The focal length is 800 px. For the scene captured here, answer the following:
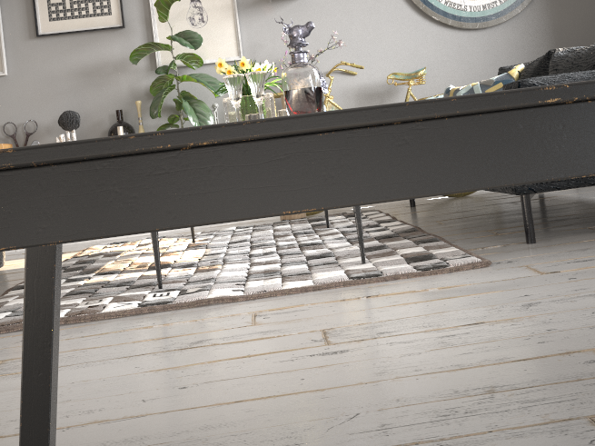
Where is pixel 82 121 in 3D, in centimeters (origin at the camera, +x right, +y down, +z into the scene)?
(-143, -68, 537)

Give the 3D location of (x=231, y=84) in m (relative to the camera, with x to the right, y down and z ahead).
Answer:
(-0.24, -0.50, 2.92)

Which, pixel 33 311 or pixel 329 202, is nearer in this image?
pixel 329 202

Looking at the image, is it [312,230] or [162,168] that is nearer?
[162,168]

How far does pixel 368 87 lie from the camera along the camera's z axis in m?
5.44

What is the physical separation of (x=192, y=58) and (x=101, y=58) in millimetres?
619

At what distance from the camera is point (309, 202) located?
0.75 metres

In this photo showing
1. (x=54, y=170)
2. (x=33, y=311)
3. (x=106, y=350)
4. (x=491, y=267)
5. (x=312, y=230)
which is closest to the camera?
(x=54, y=170)

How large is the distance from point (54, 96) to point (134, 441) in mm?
4400

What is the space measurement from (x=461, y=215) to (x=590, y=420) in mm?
3006

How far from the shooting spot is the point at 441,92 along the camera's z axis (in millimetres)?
5470

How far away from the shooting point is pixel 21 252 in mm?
5302

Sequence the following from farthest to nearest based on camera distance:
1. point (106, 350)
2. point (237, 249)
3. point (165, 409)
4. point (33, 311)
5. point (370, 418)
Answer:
point (237, 249), point (106, 350), point (165, 409), point (370, 418), point (33, 311)

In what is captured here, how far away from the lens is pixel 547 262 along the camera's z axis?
8.01ft

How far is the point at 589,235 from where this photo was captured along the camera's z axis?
2873 millimetres

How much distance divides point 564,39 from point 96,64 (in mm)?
3234

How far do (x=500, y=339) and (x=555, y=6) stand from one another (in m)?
4.42

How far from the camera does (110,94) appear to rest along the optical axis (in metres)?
5.36

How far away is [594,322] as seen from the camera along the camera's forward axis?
1.68 metres

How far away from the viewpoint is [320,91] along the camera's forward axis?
2.86 m

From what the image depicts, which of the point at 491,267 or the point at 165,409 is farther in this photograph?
the point at 491,267

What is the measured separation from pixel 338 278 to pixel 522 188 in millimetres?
777

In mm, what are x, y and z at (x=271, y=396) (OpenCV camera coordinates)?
(-46, 303, 1471)
